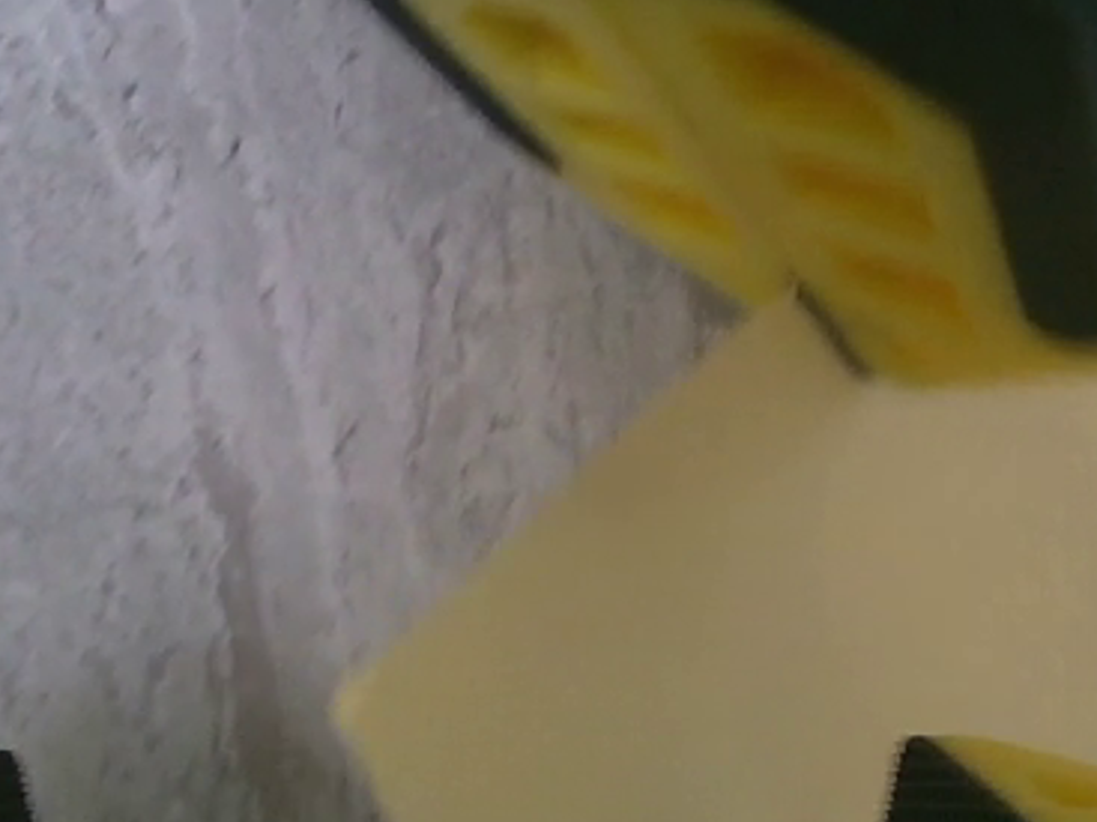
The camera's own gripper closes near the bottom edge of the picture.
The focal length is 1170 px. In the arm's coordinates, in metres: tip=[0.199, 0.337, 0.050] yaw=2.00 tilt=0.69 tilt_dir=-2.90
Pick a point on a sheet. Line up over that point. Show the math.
Sheet: at (832, 659)
Where the gripper would land: (408, 761)
Offset right in the picture: about 0.050 m
Offset up in the picture: about 0.010 m
Picture right, in the arm's axes = (cos(yaw), sin(yaw)) = (cos(2.00), sin(2.00)) = (-0.416, 0.909)
Picture up, in the arm's axes = (-sin(yaw), cos(yaw)) = (-0.909, -0.416)
Move = offset right * picture right + offset up * picture up = 0.050 * (-0.416, 0.909) + 0.010 * (-0.909, -0.416) = (-0.030, 0.041) m
Goal = tip + move = (0.199, 0.337) + (-0.030, 0.041) = (0.169, 0.378) m
Length of the move = sqrt((-0.030)^2 + 0.041^2) = 0.051 m
Lined up before the move (within 0.02 m)? 0.051 >= 0.02, so no
